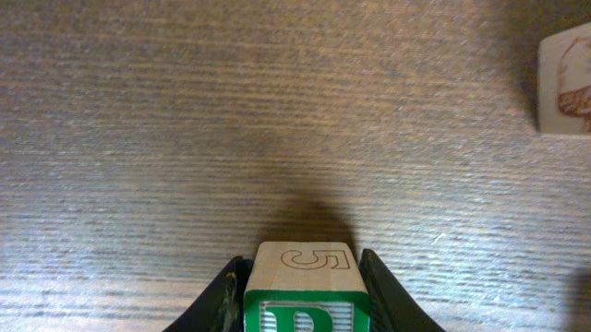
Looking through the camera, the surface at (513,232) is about 10.2 centimetres away.
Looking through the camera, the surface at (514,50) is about 9.4 centimetres away.
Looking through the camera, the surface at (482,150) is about 9.9 centimetres away.
